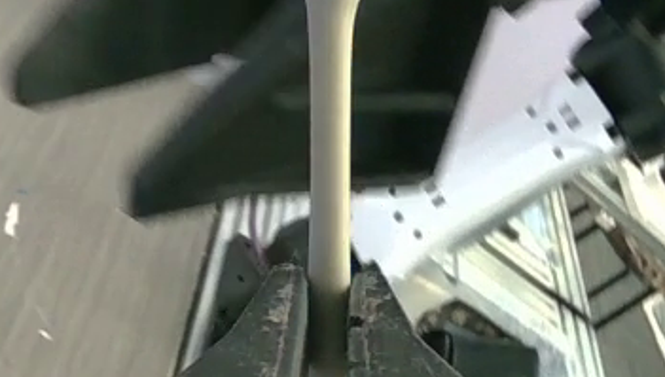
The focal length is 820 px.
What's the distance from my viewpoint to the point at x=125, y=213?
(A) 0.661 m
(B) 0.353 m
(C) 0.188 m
(A)
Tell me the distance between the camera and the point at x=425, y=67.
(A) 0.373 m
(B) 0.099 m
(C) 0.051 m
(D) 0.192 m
(D)
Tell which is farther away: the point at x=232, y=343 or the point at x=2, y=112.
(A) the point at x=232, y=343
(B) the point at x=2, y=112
(B)
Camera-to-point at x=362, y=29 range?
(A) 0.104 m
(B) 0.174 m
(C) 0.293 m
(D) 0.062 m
(B)
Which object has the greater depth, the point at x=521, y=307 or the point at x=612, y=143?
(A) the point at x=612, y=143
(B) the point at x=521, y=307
(B)
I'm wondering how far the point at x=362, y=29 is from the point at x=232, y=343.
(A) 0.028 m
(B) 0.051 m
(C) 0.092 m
(C)
